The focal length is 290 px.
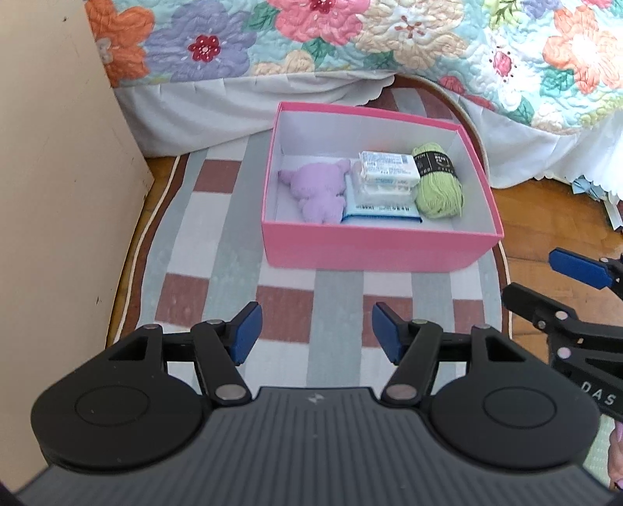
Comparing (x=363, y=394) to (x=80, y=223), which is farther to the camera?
(x=80, y=223)

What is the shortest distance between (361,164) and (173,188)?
29.1 cm

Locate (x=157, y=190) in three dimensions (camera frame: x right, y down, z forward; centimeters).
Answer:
(-25.2, -8.0, 41.7)

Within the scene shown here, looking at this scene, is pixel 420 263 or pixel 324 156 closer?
pixel 420 263

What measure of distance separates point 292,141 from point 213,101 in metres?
0.14

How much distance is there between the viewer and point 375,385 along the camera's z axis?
310mm

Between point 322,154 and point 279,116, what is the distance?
11.0 cm

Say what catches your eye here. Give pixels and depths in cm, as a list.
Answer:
- white bed skirt [233, 104]: 41.2 cm
- striped oval rug [218, 249]: 37.7 cm

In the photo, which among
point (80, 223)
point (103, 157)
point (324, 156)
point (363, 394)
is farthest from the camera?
point (324, 156)

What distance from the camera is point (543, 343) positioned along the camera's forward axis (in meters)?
0.34

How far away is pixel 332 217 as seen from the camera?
1.249 ft

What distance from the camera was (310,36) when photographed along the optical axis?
1.210 ft

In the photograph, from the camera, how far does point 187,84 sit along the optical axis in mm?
362

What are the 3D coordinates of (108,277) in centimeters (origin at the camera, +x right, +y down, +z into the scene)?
(-27.1, 5.0, 31.3)

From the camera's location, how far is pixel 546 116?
324 mm

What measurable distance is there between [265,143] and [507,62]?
424mm

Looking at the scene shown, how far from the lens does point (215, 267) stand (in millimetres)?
365

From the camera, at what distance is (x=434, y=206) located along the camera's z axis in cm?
38.9
